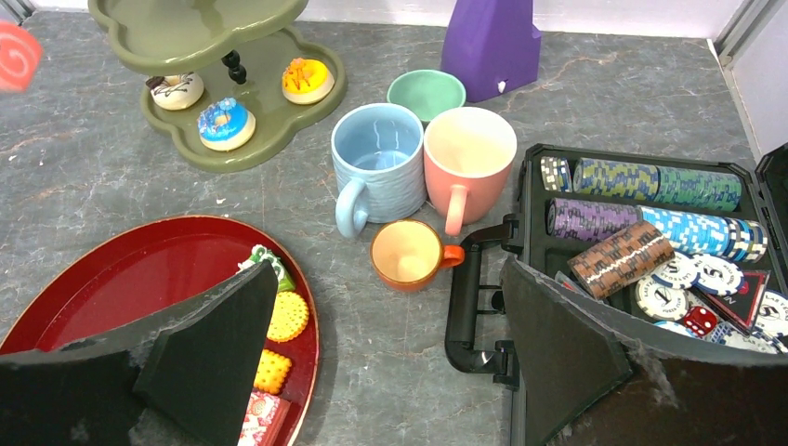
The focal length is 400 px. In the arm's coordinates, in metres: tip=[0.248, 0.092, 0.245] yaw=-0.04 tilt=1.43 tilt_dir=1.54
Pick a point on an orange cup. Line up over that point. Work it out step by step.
Orange cup: pixel (409, 253)
Where the gripper would land: (410, 383)
Gap right in the picture ~ 0.003 m
Gap up in the picture ~ 0.107 m
Picture right, in the arm's axes = (cos(yaw), sin(yaw)) = (cos(-0.04), sin(-0.04)) = (0.999, -0.040)
Picture up, in the arm's axes = (-sin(yaw), cos(yaw)) = (0.040, 0.999)
Move = gap right * picture right + gap up * picture up = 0.003 * (0.999, -0.040) + 0.107 * (0.040, 0.999) = (0.007, 0.107) m
Goal = tip + move = (0.248, 0.092) + (0.007, 0.107) = (0.255, 0.199) m
Distance to move = sqrt(0.007**2 + 0.107**2) = 0.107 m
Lined up already (within 0.02 m)? 0.107 >= 0.02, so no
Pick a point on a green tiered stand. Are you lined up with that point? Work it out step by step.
Green tiered stand: pixel (228, 39)
Where the gripper would land: (410, 383)
Gap right in the picture ~ -0.169 m
Gap up in the picture ~ 0.295 m
Picture right, in the arm's axes = (cos(yaw), sin(yaw)) = (cos(-0.04), sin(-0.04)) = (0.999, -0.040)
Picture up, in the arm's axes = (-sin(yaw), cos(yaw)) = (0.040, 0.999)
Move = gap right * picture right + gap up * picture up = -0.169 * (0.999, -0.040) + 0.295 * (0.040, 0.999) = (-0.157, 0.301) m
Goal = tip + move = (0.248, 0.092) + (-0.157, 0.301) = (0.091, 0.393) m
Distance to move = sqrt((-0.157)**2 + 0.301**2) = 0.339 m
Lined up (within 0.02 m)? 0.339 >= 0.02, so no
